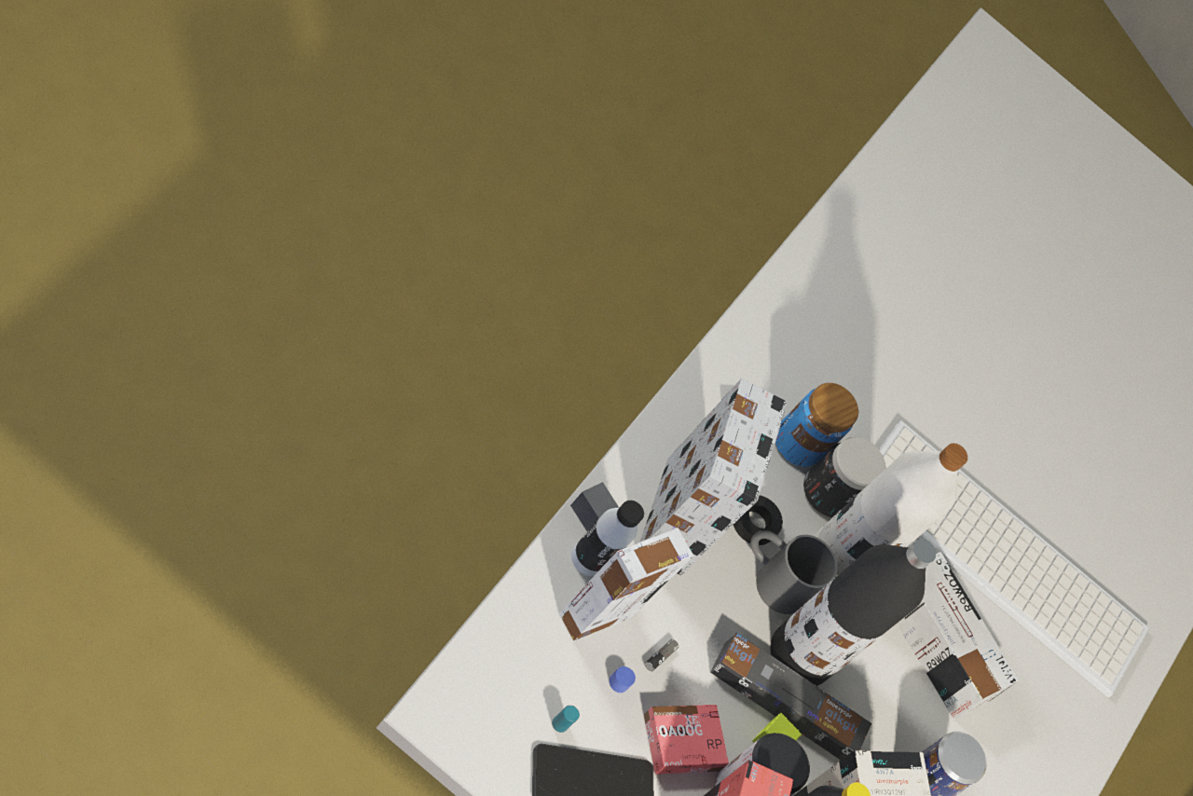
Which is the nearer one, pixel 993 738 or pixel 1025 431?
pixel 993 738

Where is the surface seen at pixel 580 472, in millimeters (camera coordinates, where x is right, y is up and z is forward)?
(-28, -127, 4064)

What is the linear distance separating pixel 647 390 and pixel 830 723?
1391 millimetres

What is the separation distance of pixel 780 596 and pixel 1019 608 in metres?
0.364

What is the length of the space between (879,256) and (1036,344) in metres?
0.260

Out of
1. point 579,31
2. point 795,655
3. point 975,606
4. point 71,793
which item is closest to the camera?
point 795,655

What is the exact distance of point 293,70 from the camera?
423.2cm

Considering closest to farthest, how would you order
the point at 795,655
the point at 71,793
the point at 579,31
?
the point at 795,655, the point at 71,793, the point at 579,31

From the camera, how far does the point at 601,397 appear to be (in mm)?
4156

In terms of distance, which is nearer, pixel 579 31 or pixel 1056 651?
pixel 1056 651

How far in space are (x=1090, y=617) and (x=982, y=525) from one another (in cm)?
18.6

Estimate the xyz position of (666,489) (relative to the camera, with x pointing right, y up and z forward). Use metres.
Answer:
(0.087, -0.113, 2.942)

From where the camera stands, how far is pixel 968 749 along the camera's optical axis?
2840mm

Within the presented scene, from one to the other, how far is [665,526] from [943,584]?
39.1 centimetres

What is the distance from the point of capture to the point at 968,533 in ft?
10.293

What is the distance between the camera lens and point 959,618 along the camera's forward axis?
9.819ft

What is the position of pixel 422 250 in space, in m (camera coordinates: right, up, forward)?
(-0.304, 0.258, 4.156)

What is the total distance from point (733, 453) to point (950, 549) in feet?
1.510

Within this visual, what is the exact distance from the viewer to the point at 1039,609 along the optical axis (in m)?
3.123

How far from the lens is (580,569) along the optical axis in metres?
2.888

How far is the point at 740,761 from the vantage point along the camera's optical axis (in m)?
2.768

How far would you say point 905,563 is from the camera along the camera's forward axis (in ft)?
8.931
